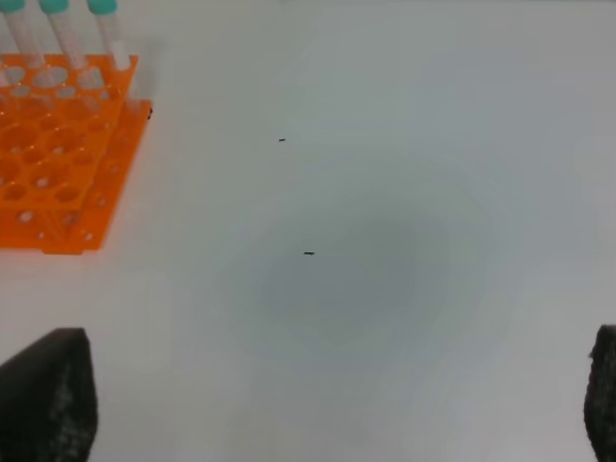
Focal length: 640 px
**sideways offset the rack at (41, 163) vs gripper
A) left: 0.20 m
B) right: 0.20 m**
A) left: 0.20 m

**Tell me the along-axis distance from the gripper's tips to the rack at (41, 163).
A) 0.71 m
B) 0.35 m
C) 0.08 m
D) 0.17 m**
B) 0.35 m

